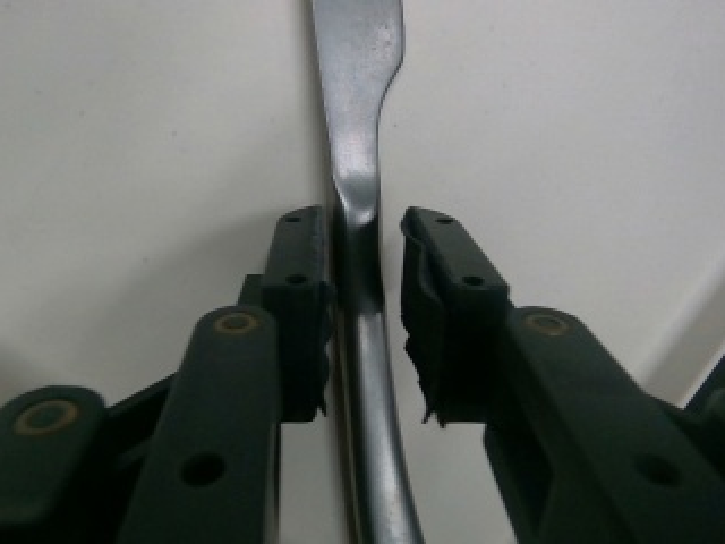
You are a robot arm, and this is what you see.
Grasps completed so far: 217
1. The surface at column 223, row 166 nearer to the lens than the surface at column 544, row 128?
Yes
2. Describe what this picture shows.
A dark two-fingered gripper is positioned with its jaws on either side of a metal table knife lying on a plain pale surface.
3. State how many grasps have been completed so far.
217 grasps
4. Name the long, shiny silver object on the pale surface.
It is a metal table knife.
